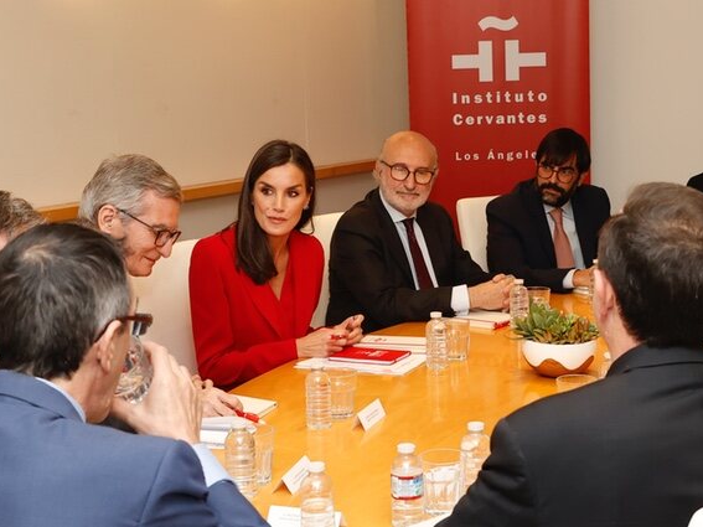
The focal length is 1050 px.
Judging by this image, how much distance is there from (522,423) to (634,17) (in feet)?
17.5

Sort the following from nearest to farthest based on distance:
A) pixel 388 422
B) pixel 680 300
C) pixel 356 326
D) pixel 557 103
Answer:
pixel 680 300 < pixel 388 422 < pixel 356 326 < pixel 557 103

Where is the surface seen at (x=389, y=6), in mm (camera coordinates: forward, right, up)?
(7175, 263, 1759)

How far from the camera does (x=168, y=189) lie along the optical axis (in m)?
3.11

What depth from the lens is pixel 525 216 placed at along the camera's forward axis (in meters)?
4.72

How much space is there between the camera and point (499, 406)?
109 inches

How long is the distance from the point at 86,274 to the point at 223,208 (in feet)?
13.9

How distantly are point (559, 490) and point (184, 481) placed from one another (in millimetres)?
570

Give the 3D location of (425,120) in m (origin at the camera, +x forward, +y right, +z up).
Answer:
(6.48, 0.46, 0.88)

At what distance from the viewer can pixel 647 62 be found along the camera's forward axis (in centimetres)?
641

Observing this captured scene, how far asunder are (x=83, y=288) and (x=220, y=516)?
1.32 ft

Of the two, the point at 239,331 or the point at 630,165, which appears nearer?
the point at 239,331

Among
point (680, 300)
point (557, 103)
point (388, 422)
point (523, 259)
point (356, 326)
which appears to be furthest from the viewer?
point (557, 103)

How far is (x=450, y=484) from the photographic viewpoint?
6.76 feet

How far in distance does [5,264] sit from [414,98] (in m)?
5.15

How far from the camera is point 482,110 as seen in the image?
6.38 meters

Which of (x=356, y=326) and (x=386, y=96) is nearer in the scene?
(x=356, y=326)

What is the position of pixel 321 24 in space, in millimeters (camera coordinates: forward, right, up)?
(6459, -184, 1477)

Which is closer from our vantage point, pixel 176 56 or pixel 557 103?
pixel 176 56

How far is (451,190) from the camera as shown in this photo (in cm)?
648

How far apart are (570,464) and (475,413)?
1123 mm

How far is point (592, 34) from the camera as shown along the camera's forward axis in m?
6.53

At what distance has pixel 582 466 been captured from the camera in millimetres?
1585
